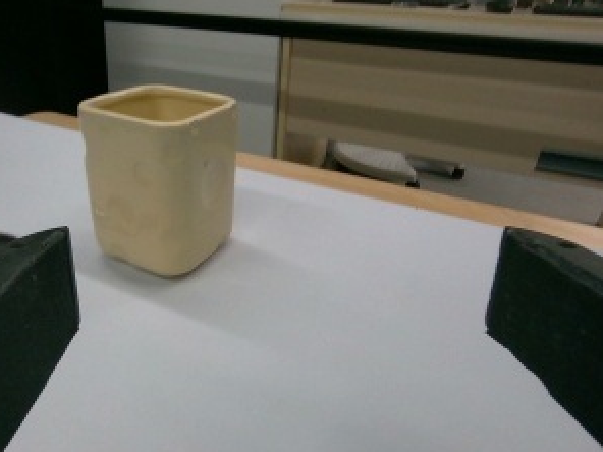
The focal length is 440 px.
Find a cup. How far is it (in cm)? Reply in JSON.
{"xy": [157, 129], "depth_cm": 24.3}
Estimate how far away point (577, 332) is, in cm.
7.2
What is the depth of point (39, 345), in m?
0.077
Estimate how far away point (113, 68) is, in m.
1.801
